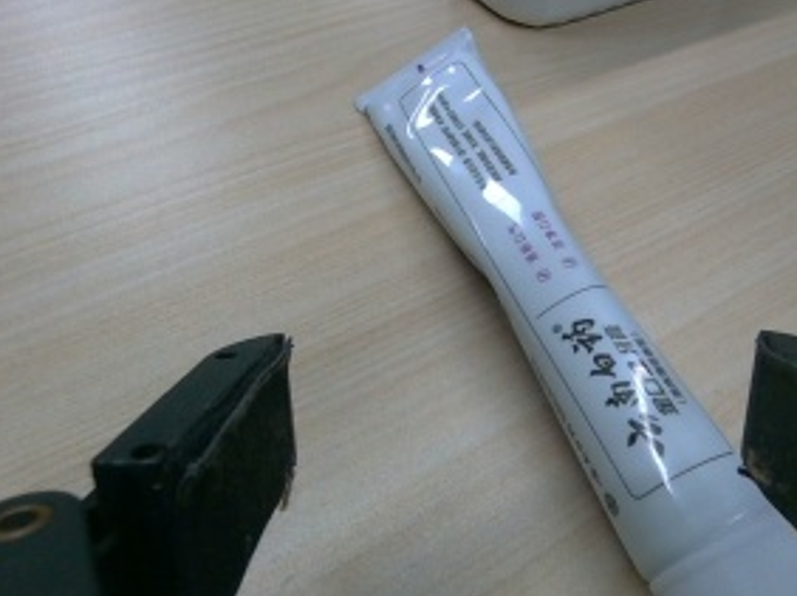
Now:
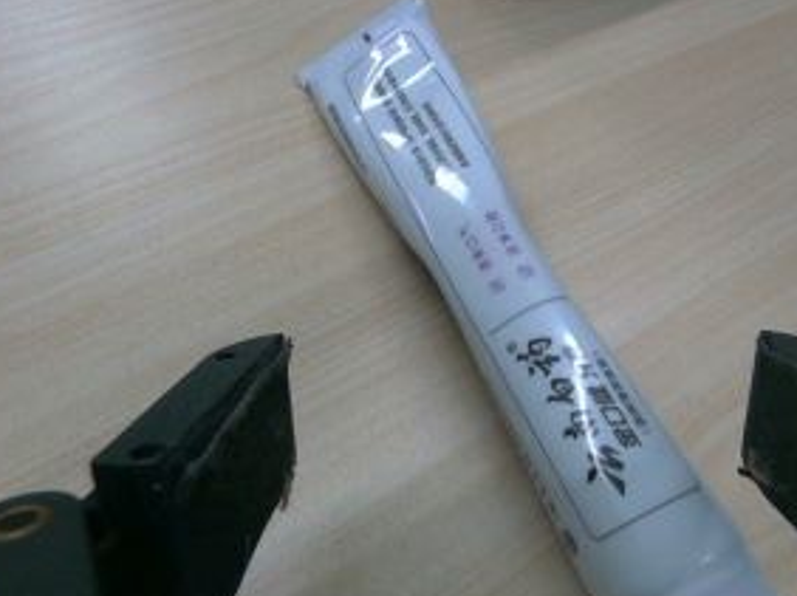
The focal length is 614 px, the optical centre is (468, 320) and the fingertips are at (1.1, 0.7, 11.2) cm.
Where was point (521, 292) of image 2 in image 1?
[565, 280]
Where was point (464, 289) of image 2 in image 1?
[513, 279]
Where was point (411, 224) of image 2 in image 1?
[462, 224]
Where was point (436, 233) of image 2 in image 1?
[486, 231]
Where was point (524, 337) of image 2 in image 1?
[568, 319]
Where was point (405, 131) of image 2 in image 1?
[457, 145]
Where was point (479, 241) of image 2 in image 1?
[526, 237]
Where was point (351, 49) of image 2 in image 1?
[406, 78]
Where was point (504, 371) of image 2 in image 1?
[550, 349]
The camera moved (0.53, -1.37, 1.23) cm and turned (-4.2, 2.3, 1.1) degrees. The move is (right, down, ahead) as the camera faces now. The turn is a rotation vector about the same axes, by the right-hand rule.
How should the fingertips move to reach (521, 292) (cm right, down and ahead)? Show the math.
In image 1: (565, 280)
Lens distortion: small
Corrected for the turn = (565, 280) rotated by (4.2, -2.3, -1.1) degrees = (539, 233)
Disparity in y = 233 − 292 = -59 px
Pixels from centre = 233 − 320 = -87 px
Depth = (focal length × move down − pixels from centre × move ahead) ÷ disparity = (614 × (-1.37) − (-87) × 1.23) ÷ (-59) = (-841.18 − (-107.01)) ÷ (-59) = -734.17 ÷ (-59) = 12.4 cm
Right of the camera = (x − centre x) × depth ÷ focal length = (521 − 468) × 12.4 ÷ 614 = 1.1 cm
Down from the camera = (y − centre y) × depth ÷ focal length = (292 − 320) × 12.4 ÷ 614 = -0.6 cm
Offset = (right, down, depth) − fingertips = (1.1, -0.6, 12.4) − (1.1, 0.7, 11.2) = (0.0, -1.3, 1.2) cm
Between the fingers? maybe
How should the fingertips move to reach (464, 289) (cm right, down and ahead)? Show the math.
In image 1: (513, 279)
Lens distortion: small
Corrected for the turn = (513, 279) rotated by (4.2, -2.3, -1.1) degrees = (487, 233)
Disparity in y = 233 − 289 = -56 px
Pixels from centre = 233 − 320 = -87 px
Depth = (focal length × move down − pixels from centre × move ahead) ÷ disparity = (614 × (-1.37) − (-87) × 1.23) ÷ (-56) = (-841.18 − (-107.01)) ÷ (-56) = -734.17 ÷ (-56) = 13.1 cm
Right of the camera = (x − centre x) × depth ÷ focal length = (464 − 468) × 13.1 ÷ 614 = -0.1 cm
Down from the camera = (y − centre y) × depth ÷ focal length = (289 − 320) × 13.1 ÷ 614 = -0.7 cm
Offset = (right, down, depth) − fingertips = (-0.1, -0.7, 13.1) − (1.1, 0.7, 11.2) = (-1.2, -1.4, 1.9) cm
Between the fingers? no
